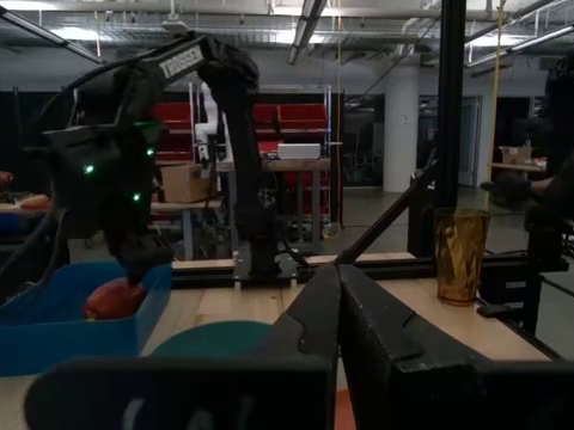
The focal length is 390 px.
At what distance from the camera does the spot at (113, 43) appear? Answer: The distance between the camera and the spot at (113, 43) comes out to 4.83 meters.
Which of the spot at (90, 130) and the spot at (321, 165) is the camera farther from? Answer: As for the spot at (90, 130) and the spot at (321, 165), the farther away is the spot at (321, 165).
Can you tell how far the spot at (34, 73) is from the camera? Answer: From where the picture was taken, the spot at (34, 73) is about 4.75 meters away.
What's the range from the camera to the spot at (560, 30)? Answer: From the lens, the spot at (560, 30) is about 4.31 meters away.
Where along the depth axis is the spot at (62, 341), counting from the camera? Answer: Along the camera's viewing axis, the spot at (62, 341) is 0.49 meters out.
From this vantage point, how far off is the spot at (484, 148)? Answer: Looking through the camera, the spot at (484, 148) is about 4.61 meters away.
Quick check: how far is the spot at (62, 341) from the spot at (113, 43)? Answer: The distance from the spot at (62, 341) to the spot at (113, 43) is 5.23 meters.
